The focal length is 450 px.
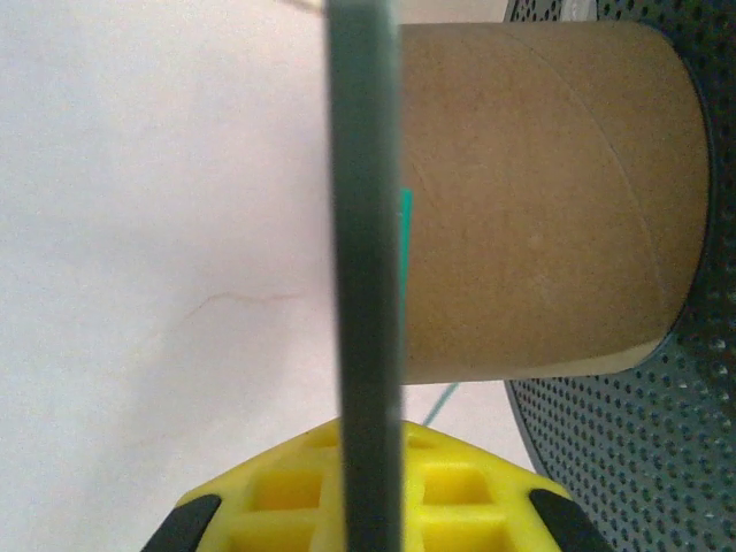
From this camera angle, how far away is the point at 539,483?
0.217 ft

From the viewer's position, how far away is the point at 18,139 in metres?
0.31

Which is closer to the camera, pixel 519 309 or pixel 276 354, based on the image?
pixel 519 309

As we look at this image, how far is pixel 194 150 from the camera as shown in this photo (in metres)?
0.36

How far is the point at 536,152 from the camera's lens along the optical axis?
76 millimetres

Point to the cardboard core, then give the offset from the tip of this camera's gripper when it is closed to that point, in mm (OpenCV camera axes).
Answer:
(541, 194), offset (27, -48, -18)

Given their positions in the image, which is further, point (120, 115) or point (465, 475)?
point (120, 115)

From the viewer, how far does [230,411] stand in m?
0.34

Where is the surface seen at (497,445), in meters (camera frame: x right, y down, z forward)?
(0.122, 0.161, 0.427)

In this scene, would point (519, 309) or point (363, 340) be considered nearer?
point (363, 340)

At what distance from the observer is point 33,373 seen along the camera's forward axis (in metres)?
0.29

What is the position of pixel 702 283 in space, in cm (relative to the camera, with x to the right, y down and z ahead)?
(6.0, 0.1, 8.1)

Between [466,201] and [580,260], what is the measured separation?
0.075 ft

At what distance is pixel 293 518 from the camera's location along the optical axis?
6.0 cm

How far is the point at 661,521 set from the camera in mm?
96

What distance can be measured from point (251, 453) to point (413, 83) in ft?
1.06

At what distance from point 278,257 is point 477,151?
1.029 feet

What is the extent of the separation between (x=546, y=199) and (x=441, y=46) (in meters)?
0.03
